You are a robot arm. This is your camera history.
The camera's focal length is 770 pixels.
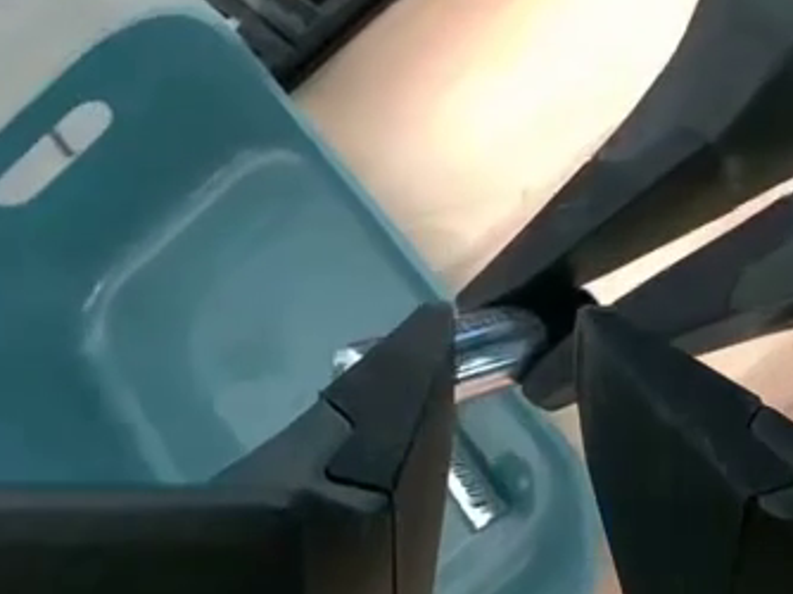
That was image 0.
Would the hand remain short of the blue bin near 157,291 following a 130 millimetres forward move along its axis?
Yes.

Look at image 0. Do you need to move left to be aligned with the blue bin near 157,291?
Yes.

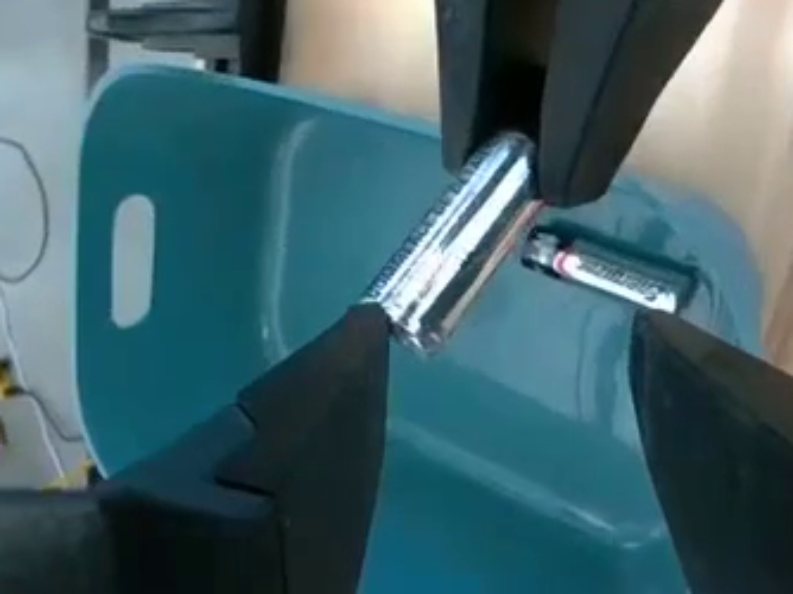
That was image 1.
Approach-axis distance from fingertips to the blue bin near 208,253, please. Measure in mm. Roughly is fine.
164 millimetres.

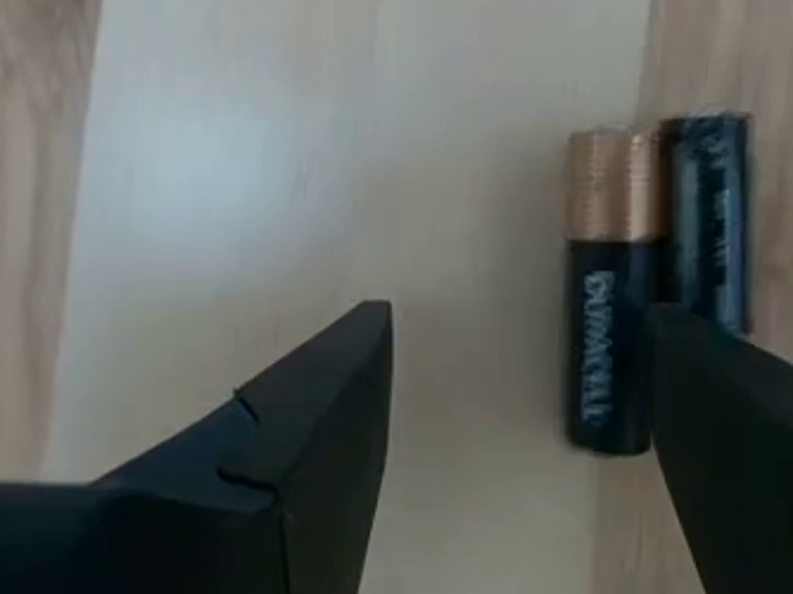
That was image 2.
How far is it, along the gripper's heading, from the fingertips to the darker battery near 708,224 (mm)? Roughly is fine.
8 millimetres.

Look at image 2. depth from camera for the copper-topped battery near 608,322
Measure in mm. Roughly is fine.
112 millimetres.

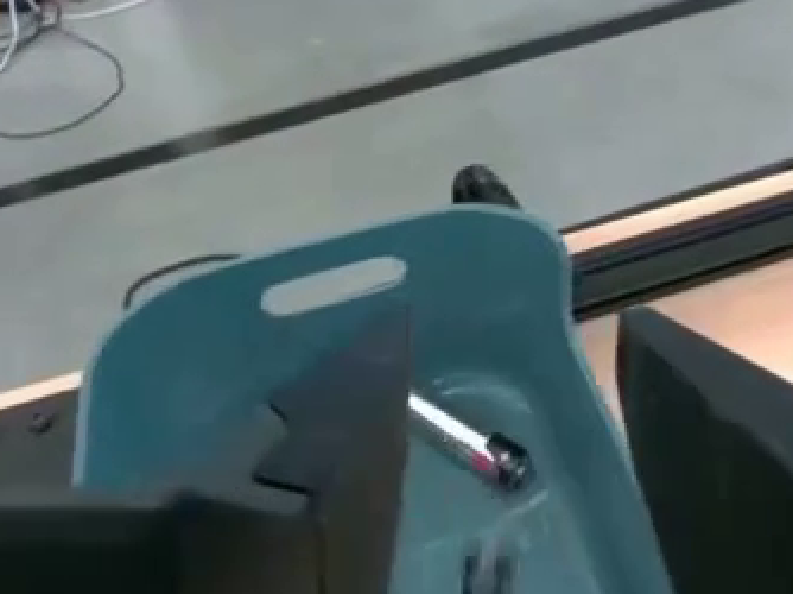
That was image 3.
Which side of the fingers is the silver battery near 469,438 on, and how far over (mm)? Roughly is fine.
Left 5 millimetres.

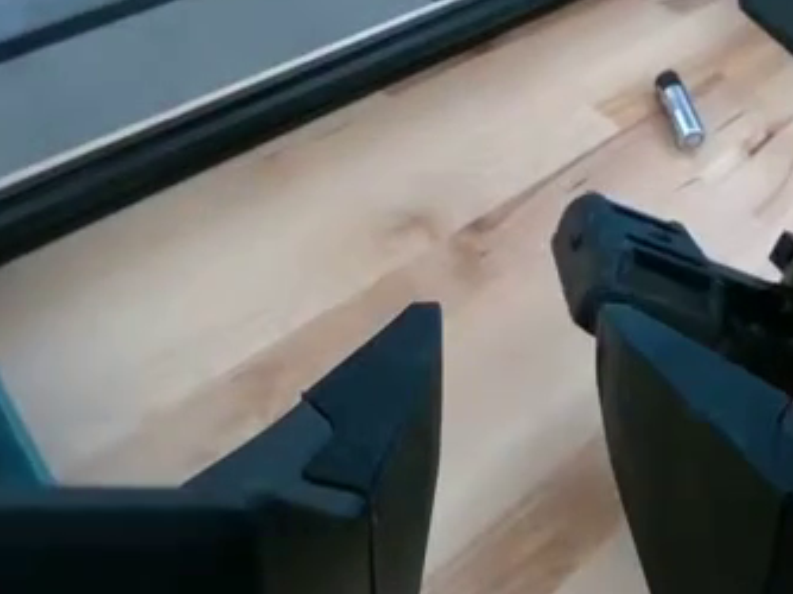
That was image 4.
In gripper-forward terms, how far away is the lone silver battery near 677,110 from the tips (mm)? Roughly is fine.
299 millimetres.

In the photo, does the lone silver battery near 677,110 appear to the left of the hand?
No.

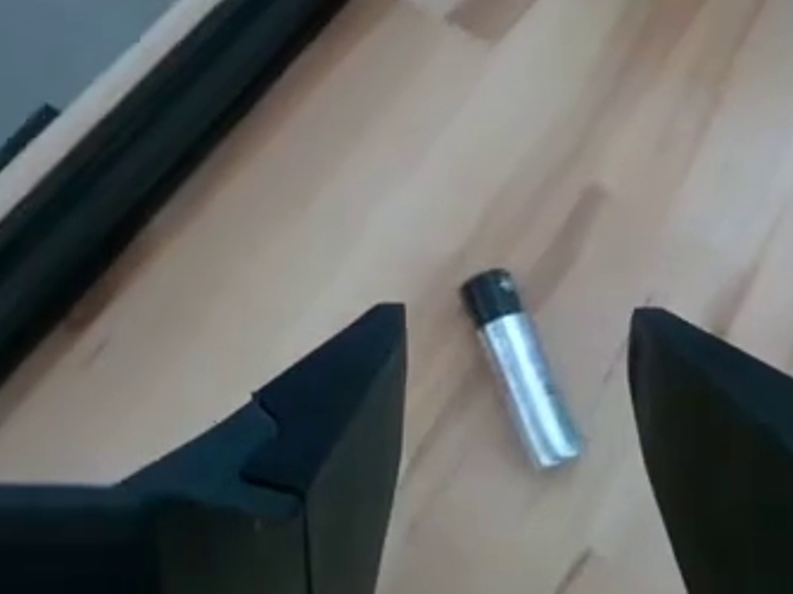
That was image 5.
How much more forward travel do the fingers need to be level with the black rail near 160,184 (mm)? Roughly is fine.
103 millimetres.

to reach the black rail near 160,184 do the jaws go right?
No.

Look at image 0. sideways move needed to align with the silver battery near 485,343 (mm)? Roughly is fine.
Left 4 millimetres.

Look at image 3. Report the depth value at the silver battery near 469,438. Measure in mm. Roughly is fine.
265 millimetres.

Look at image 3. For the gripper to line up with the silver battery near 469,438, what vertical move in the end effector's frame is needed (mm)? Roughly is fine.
Down 108 millimetres.

